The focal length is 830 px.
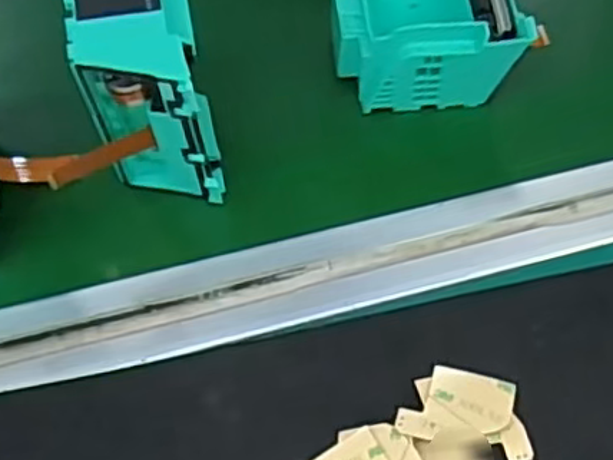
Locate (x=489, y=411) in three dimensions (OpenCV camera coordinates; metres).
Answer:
(0.063, 0.062, 0.275)

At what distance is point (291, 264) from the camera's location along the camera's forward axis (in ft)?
1.073

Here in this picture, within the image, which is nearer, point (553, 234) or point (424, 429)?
point (424, 429)

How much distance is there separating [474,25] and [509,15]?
0.79 inches

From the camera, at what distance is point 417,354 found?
0.290m

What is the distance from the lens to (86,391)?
0.293 metres

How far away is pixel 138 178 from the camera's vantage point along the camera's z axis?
35.3cm

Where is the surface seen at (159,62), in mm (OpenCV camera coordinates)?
(-49, -56, 293)

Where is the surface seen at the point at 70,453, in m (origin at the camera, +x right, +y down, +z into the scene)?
(-0.078, 0.075, 0.282)

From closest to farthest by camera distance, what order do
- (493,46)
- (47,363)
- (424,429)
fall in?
(424,429), (47,363), (493,46)

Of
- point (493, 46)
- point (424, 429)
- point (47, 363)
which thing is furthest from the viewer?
point (493, 46)

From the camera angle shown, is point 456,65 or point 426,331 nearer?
point 426,331

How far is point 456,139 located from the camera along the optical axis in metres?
0.375

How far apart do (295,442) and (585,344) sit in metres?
0.110

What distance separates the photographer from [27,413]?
0.950ft

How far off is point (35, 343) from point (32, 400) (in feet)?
0.093

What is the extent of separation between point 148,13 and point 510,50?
14.5cm

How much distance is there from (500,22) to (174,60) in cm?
14.3

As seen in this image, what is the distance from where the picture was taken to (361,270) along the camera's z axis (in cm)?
32.5

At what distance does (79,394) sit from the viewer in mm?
293

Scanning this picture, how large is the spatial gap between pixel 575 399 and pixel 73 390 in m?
0.175

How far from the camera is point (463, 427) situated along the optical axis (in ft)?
0.882

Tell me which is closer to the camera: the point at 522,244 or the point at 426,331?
the point at 426,331
